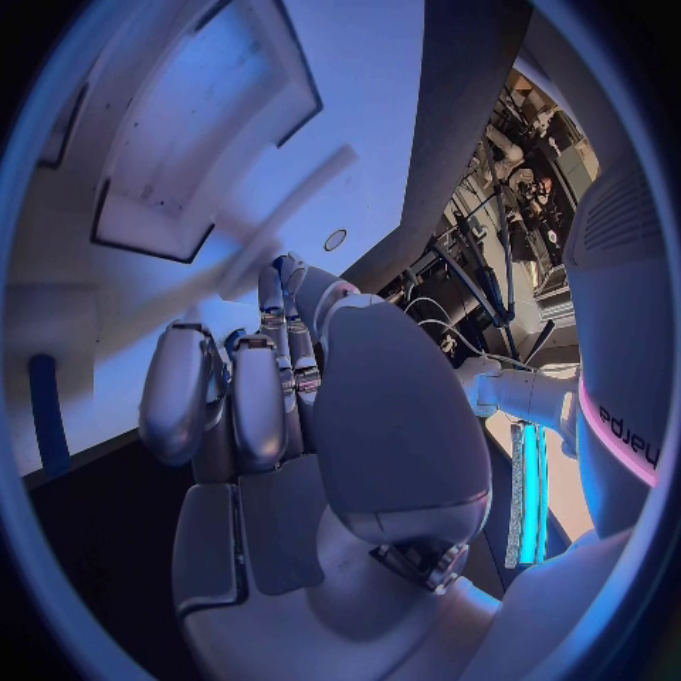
Is point [407, 231] nearer than 22 cm to the camera or not?
Answer: No.
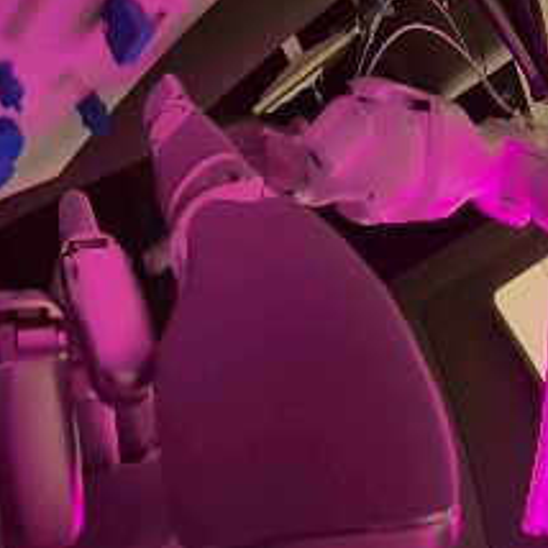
Is point [459, 259] nearer than 180 cm to the camera or not?
Answer: No.
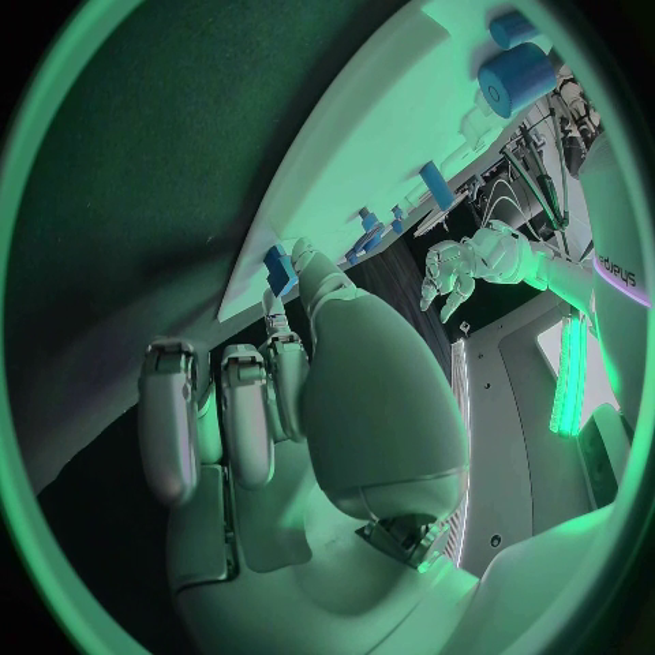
Is point [463, 378] nearer than 90 cm to the camera or not?
Answer: No.
